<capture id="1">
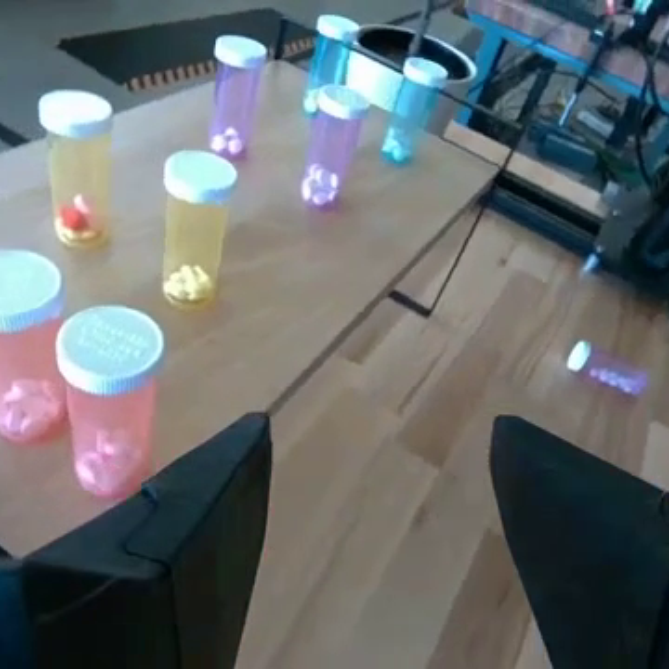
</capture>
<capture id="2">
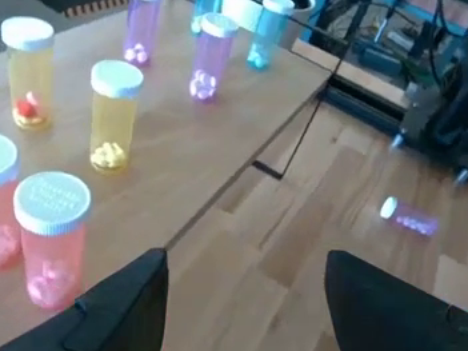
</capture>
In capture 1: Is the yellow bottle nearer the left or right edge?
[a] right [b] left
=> b
